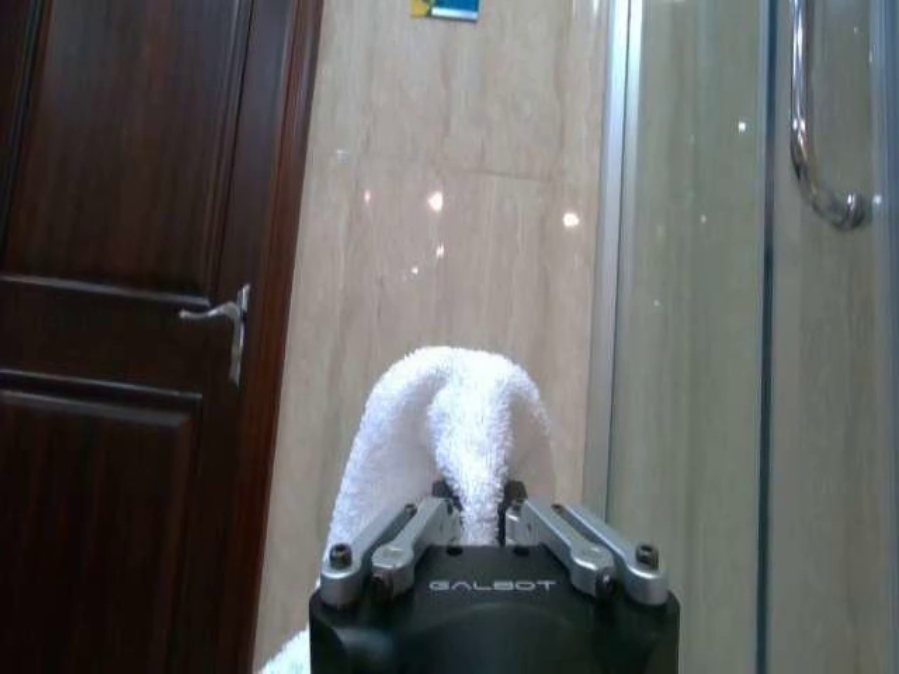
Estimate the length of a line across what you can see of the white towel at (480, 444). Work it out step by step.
True size ~ 9.6 cm
Endpoints: (353, 448), (550, 443)
Size in the image = sqrt((550 - 353)**2 + (448 - 443)**2) = 197 px
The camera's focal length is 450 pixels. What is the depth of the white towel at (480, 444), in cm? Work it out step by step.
Distance from the camera = focal length * true size / size in the image = 450 * 9.6 / 197 = 21.9 cm
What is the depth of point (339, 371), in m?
0.744
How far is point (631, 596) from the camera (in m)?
0.125
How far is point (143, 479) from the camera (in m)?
0.827
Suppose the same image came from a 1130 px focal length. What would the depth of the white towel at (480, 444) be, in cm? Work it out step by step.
Distance from the camera = focal length * true size / size in the image = 1130 * 9.6 / 197 = 55.1 cm
